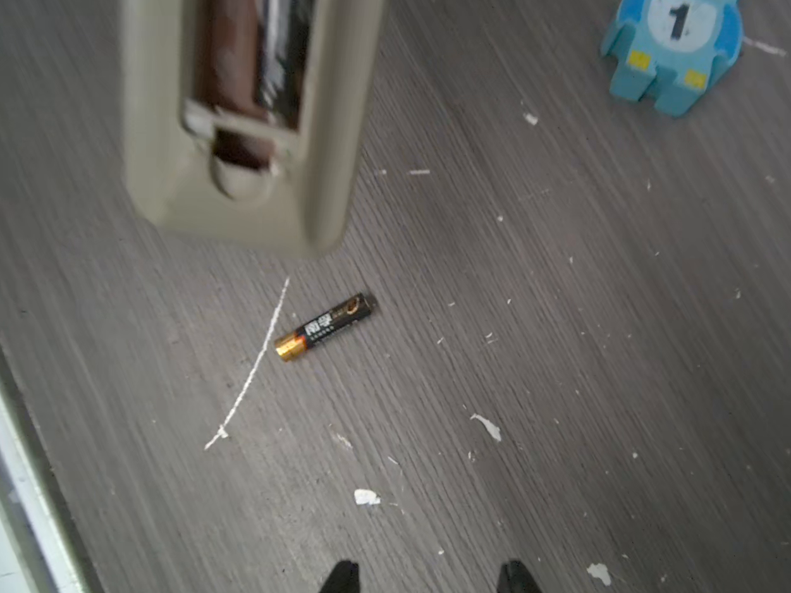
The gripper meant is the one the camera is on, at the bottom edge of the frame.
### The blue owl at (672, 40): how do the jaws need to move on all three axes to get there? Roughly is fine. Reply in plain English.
Approximately 11 cm to the right, 11 cm up and 16 cm forward.

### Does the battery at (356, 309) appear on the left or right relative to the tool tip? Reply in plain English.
Confirmed: left.

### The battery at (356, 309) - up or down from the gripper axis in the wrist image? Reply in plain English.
Up from the camera's view.

